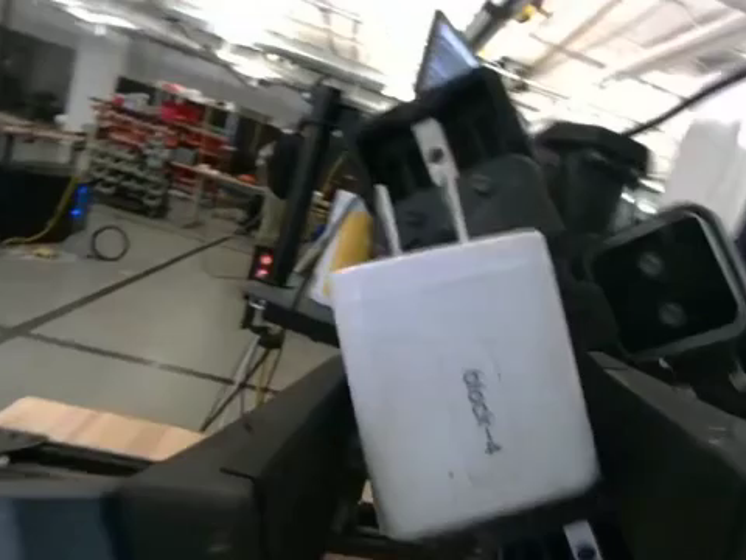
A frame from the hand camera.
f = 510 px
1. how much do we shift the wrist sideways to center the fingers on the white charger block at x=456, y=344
left 0.5 cm
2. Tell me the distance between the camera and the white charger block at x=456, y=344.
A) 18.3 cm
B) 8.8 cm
B)
